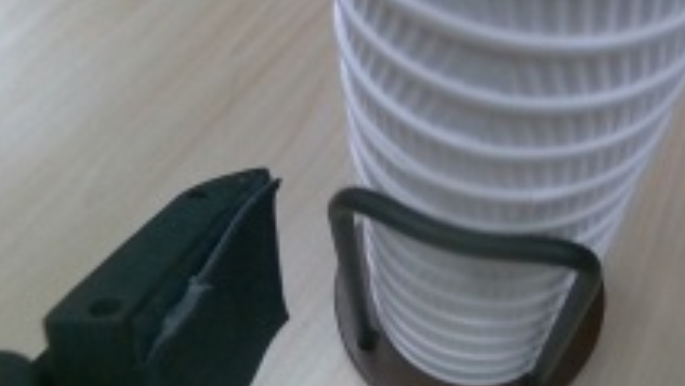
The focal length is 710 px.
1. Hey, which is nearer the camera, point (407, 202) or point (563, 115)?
Point (563, 115)
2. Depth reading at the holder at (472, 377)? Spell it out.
Two hundred forty-eight millimetres
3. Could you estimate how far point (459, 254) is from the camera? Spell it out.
One hundred fifty-eight millimetres
